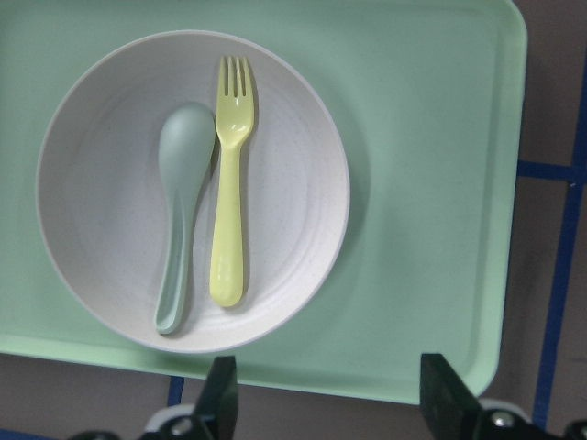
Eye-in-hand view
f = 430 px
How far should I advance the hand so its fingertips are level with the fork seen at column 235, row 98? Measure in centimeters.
Roughly 12.7 cm

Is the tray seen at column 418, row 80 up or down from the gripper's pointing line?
Up

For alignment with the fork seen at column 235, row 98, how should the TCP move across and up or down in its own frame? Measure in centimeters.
Left 5.2 cm, up 12.4 cm

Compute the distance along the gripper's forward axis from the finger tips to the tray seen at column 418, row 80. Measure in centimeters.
Roughly 13.3 cm

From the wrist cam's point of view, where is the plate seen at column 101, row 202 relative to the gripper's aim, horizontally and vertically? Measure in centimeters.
Left 14.4 cm, up 5.7 cm

